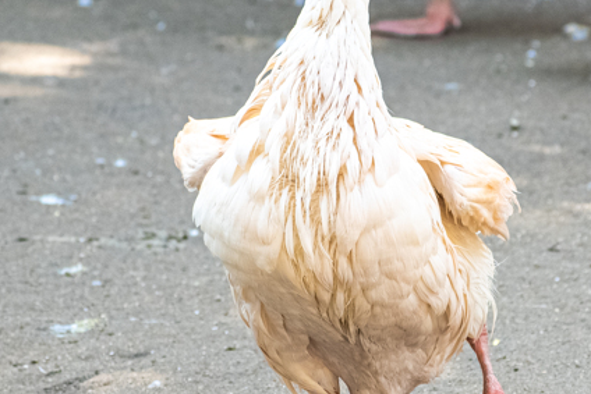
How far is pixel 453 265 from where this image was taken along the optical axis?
259 cm

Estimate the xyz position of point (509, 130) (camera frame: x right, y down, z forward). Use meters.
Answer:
(0.78, -0.24, 5.15)

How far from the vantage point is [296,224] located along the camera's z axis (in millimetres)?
2435

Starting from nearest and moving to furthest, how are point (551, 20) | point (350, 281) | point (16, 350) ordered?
1. point (350, 281)
2. point (16, 350)
3. point (551, 20)

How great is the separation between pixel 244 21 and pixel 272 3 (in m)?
0.40

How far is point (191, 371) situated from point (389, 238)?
3.66 feet

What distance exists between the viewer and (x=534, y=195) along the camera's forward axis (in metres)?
4.50

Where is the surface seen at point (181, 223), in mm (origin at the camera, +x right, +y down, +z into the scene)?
(-347, 80, 4409)

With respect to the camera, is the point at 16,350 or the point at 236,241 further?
the point at 16,350

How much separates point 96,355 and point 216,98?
2.21 meters

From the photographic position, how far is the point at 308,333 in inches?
104

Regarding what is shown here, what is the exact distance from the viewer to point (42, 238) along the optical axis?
14.0 ft

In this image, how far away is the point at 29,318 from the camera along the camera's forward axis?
3.74m

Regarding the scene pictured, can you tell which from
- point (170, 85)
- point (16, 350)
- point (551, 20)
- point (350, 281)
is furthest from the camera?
point (551, 20)

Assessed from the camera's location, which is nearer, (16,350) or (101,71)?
(16,350)

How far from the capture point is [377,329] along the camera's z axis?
254 centimetres

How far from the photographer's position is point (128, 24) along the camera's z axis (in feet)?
22.1

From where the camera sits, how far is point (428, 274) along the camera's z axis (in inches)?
98.7

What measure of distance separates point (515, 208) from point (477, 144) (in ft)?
7.11

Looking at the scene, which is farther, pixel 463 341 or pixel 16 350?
pixel 16 350

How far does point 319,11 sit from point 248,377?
1174 millimetres

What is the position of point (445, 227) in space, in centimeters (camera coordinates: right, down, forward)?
(29, 6, 273)

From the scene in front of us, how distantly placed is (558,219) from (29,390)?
5.68 ft
